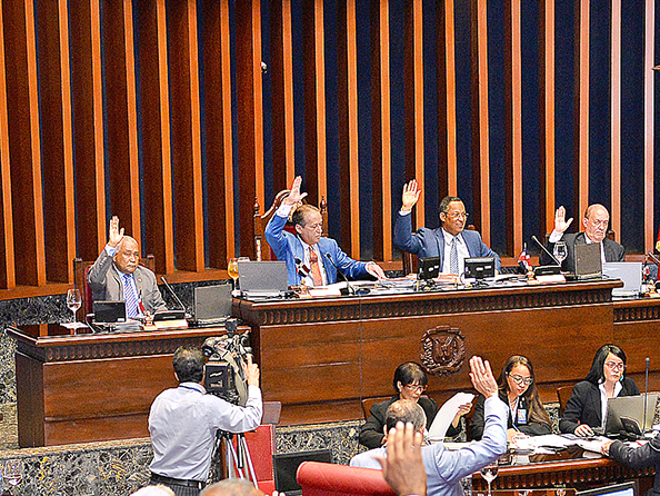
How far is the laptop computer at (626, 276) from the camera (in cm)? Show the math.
Opposite edges: (602, 275), (642, 275)
Actual size ≈ 25.3 cm
Apparent size = 642 − 602 = 40 px
Focal length ≈ 1160 px
Distance = focal length × actual size / apparent size = 1160 × 25.3 / 40 = 733.7 cm
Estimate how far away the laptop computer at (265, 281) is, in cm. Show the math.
Opposite edges: (238, 279), (287, 279)
Actual size ≈ 27.6 cm
Apparent size = 287 − 238 = 49 px
Distance = focal length × actual size / apparent size = 1160 × 27.6 / 49 = 653.4 cm
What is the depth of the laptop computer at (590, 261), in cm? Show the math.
Opposite edges: (587, 243), (587, 279)
Actual size ≈ 22.3 cm
Apparent size = 279 − 243 = 36 px
Distance = focal length × actual size / apparent size = 1160 × 22.3 / 36 = 718.6 cm
